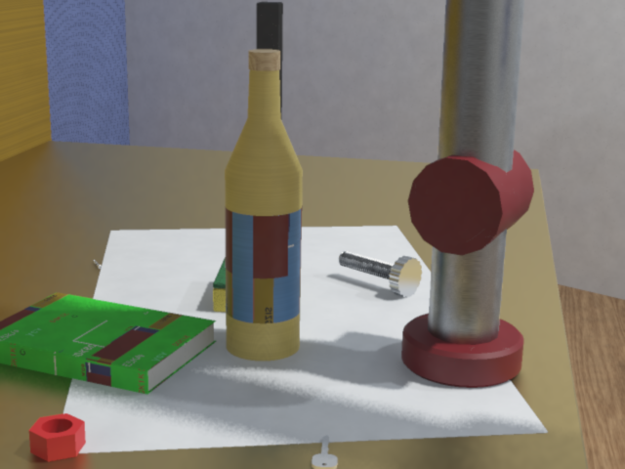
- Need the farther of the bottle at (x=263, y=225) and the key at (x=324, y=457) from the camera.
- The bottle.
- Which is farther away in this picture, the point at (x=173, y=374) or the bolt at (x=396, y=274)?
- The bolt at (x=396, y=274).
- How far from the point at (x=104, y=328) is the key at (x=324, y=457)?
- Around 12.1 inches.
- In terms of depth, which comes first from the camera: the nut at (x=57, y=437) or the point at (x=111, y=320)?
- The nut at (x=57, y=437).
